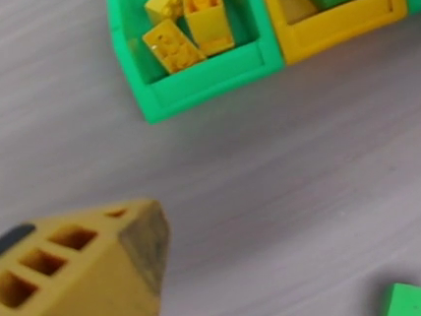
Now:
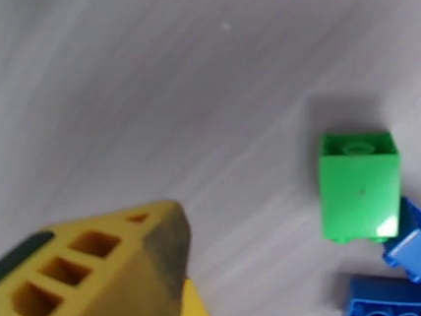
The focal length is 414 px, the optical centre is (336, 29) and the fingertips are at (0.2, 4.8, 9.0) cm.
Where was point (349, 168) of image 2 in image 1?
[410, 292]
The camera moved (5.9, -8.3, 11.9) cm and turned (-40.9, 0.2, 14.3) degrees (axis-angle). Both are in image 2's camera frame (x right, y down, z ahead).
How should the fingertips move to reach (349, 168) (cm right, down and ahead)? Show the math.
Same point in image 1: (410, 292)
Lens distortion: too large to triangulate
Depth ≈ 15.2 cm
Right of the camera ≈ 0.5 cm
Down from the camera ≈ 5.3 cm
From the fingertips = (right, down, depth) - fingertips = (0.5, 5.3, 15.2) - (0.2, 4.8, 9.0) = (0.3, 0.5, 6.2) cm
Between the fingers? no
